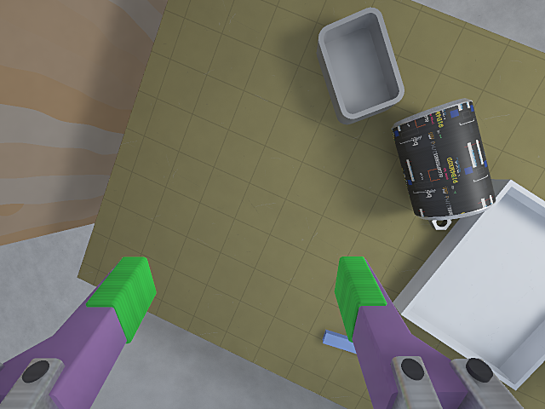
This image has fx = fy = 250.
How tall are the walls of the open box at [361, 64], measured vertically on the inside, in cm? Around 2.8 centimeters.
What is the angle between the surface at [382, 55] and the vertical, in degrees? Around 1°.
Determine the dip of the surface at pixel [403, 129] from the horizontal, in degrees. Around 68°.
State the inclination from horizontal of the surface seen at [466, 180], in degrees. Around 1°.
